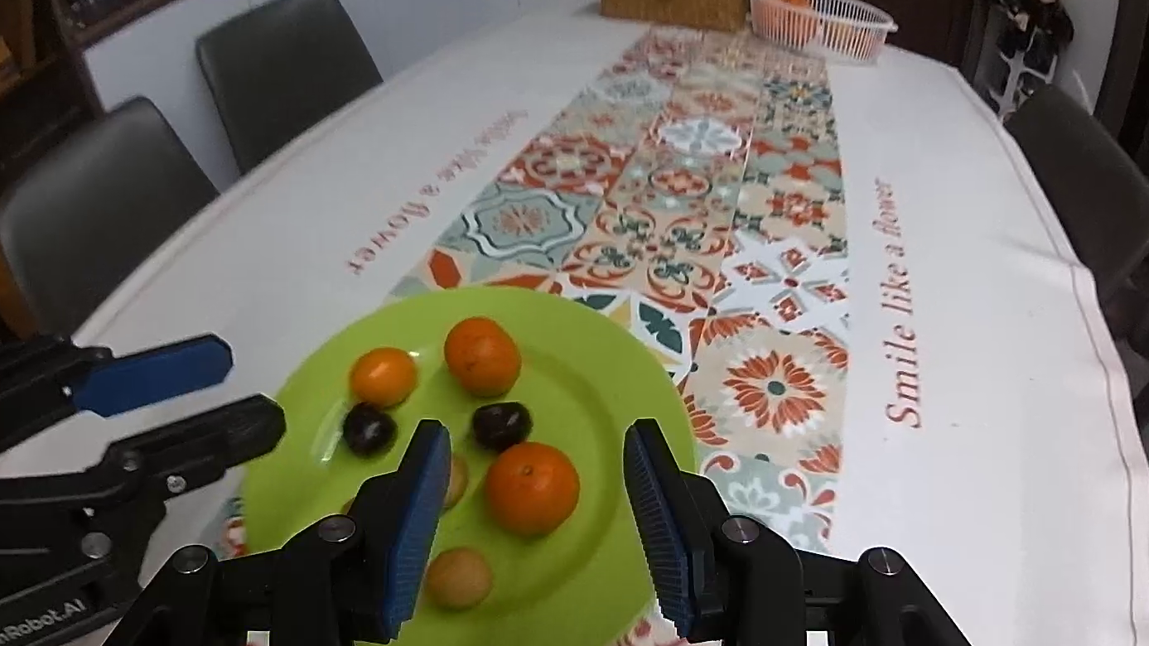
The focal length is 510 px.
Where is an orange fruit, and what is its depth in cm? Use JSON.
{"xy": [531, 484], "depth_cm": 19.3}
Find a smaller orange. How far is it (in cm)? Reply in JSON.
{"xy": [480, 354], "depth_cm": 24.7}
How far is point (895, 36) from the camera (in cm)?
153.9
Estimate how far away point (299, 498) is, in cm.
21.7
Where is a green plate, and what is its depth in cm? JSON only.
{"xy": [568, 593], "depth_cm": 17.8}
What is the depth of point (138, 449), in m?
0.090
